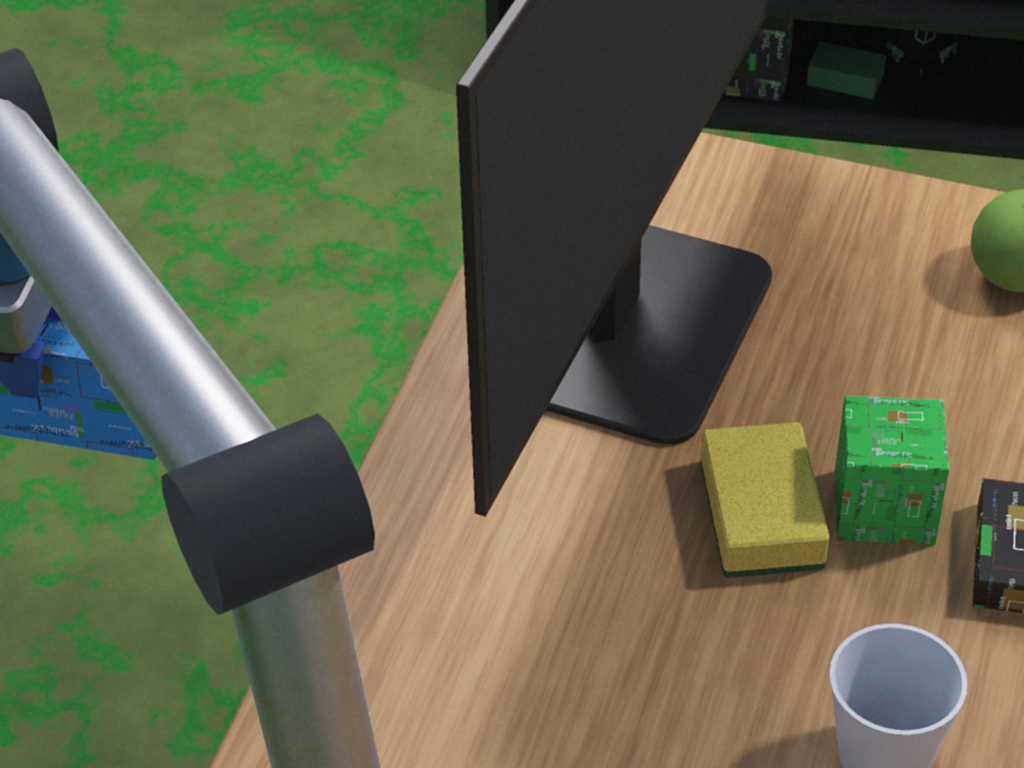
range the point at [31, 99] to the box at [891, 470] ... 0.63 metres.
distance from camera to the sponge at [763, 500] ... 1.61 metres.
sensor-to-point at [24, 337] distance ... 1.55 metres.
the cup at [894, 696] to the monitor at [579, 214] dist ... 0.39 metres.
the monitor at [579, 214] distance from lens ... 1.53 metres.
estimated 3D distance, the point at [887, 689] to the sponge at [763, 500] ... 0.18 metres.
